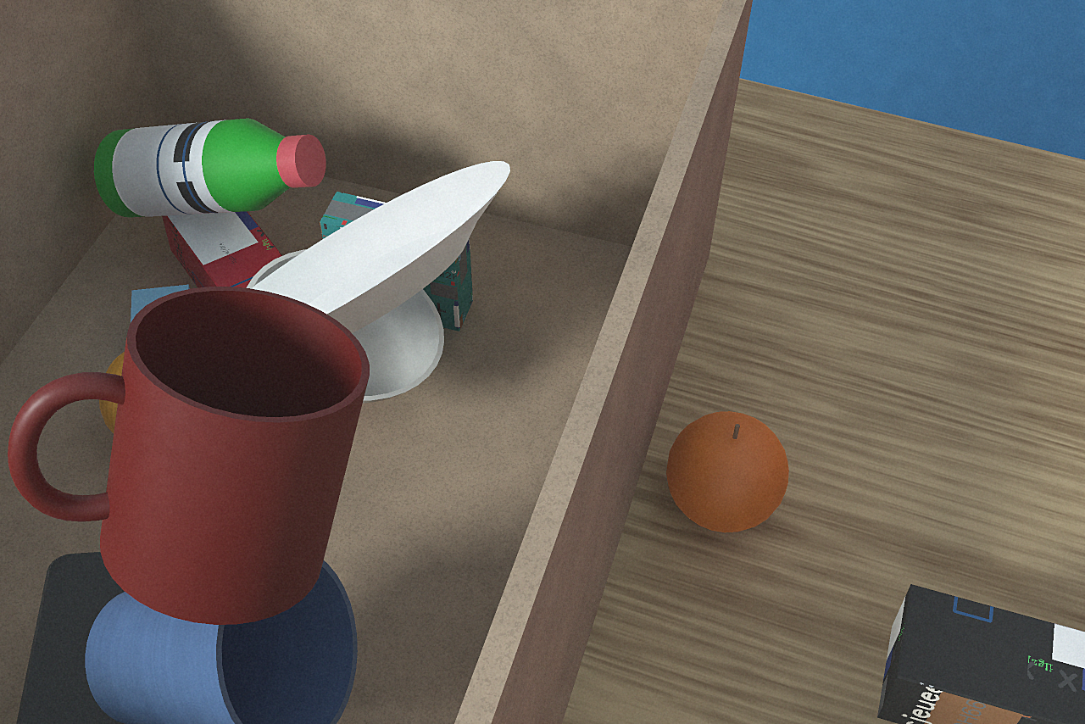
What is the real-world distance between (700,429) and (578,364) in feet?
0.403

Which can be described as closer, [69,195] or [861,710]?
[861,710]

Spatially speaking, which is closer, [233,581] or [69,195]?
[233,581]

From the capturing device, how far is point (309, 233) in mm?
882

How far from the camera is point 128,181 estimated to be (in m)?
0.794

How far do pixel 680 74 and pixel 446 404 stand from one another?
0.238 m

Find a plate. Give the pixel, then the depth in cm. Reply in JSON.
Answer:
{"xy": [390, 248], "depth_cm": 72.2}

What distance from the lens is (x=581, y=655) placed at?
673 mm

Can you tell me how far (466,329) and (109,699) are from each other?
343mm

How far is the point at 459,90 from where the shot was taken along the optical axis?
2.717 ft

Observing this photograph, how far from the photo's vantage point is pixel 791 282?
2.849ft

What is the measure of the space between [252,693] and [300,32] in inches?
16.98

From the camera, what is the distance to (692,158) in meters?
0.621

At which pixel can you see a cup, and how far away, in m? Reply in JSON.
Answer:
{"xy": [258, 663], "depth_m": 0.596}

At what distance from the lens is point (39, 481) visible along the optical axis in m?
0.481

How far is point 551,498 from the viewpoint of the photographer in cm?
48.2

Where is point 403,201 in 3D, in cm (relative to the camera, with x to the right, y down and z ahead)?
(-7.8, -9.0, 74.2)

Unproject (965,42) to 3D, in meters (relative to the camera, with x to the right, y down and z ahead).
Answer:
(0.760, -0.574, 2.378)

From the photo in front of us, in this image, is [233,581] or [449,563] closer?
[233,581]
